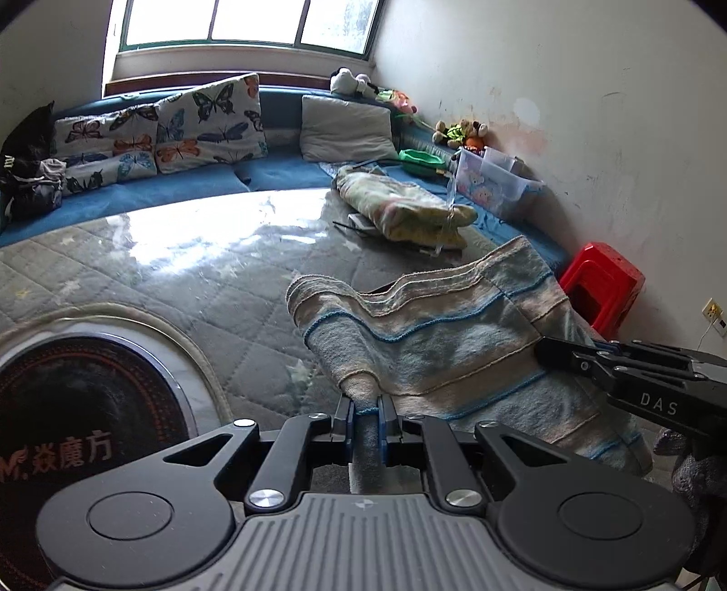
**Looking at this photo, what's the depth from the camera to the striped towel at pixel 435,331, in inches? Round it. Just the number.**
8

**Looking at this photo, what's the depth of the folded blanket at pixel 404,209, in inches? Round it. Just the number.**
16

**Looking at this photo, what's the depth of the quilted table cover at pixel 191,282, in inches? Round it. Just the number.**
12

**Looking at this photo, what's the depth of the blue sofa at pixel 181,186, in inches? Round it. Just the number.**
46

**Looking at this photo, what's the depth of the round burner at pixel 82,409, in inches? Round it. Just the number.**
7

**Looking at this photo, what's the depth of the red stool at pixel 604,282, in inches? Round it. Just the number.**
44

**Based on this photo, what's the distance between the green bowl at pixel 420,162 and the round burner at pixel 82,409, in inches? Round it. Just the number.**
73

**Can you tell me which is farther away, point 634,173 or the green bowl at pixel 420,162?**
green bowl at pixel 420,162

